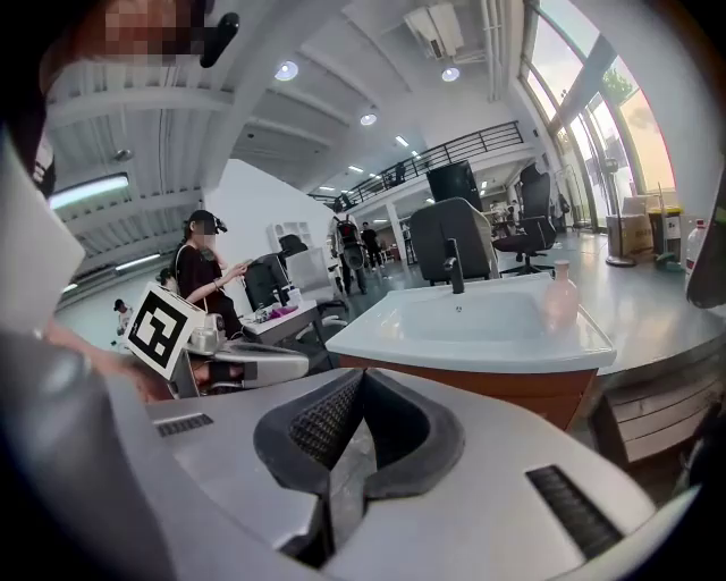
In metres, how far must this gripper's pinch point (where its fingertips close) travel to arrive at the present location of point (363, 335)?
0.365

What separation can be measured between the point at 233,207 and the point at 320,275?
264.2 cm

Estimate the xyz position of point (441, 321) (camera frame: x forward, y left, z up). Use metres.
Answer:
(0.523, -0.254, -0.122)

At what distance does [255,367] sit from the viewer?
0.468ft

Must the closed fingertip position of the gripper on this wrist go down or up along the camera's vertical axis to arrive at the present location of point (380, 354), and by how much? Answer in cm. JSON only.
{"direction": "down", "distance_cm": 10.2}

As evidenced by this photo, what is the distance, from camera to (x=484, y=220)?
73.3 centimetres

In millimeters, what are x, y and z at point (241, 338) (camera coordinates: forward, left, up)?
(894, 753, -335)

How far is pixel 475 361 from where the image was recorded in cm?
23.9

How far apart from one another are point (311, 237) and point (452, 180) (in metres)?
3.753

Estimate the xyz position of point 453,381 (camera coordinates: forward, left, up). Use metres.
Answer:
(0.291, -0.178, -0.195)

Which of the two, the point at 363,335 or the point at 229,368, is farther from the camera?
the point at 363,335

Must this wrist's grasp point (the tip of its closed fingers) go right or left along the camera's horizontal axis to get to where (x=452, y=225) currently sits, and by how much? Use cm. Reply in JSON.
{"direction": "right", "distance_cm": 45.2}

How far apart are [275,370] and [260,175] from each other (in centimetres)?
491.2

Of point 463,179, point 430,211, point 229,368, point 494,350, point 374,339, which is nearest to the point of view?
point 229,368

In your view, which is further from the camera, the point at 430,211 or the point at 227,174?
the point at 227,174

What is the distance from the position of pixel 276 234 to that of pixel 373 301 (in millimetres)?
2688

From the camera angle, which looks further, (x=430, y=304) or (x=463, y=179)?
(x=463, y=179)

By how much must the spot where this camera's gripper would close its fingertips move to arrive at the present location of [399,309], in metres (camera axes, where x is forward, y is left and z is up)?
(0.484, -0.134, -0.035)

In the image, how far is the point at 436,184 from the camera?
131.3cm

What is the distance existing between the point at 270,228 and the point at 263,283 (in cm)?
183.8

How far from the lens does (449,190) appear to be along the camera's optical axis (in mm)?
1271

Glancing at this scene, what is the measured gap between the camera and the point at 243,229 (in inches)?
111.85

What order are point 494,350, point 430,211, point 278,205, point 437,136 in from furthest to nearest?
point 437,136
point 278,205
point 430,211
point 494,350

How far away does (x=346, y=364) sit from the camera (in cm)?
47.6

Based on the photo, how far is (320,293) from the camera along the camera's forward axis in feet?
5.533

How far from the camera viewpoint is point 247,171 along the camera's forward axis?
311.2cm

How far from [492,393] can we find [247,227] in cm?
395.1
